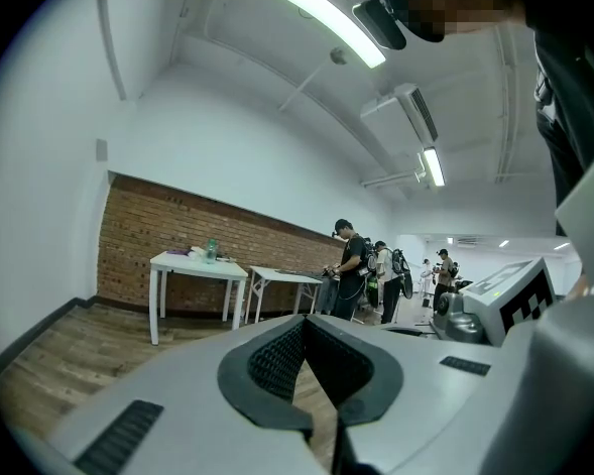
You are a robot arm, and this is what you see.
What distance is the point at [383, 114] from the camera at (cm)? 137.4 centimeters
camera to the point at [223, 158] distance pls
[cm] 156.6 centimeters
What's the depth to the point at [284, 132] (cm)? 199.9 centimeters
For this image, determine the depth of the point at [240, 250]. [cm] 182.6 centimeters
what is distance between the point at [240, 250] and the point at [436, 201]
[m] 4.688 meters
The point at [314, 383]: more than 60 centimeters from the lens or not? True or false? true
